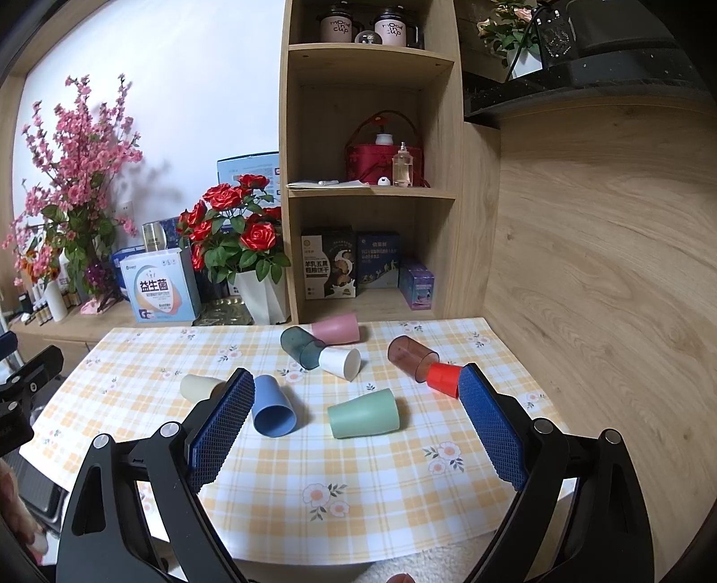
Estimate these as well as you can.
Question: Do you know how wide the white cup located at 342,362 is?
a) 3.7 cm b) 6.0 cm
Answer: b) 6.0 cm

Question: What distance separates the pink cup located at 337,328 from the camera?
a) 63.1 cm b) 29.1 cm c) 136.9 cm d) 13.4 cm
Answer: a) 63.1 cm

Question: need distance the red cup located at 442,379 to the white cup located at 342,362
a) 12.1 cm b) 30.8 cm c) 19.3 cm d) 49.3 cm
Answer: c) 19.3 cm

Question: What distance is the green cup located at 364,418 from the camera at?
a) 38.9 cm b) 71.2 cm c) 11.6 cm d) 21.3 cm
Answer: a) 38.9 cm

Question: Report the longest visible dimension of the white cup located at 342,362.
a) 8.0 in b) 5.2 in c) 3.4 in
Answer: c) 3.4 in

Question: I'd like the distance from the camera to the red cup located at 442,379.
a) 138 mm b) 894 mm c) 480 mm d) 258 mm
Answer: c) 480 mm

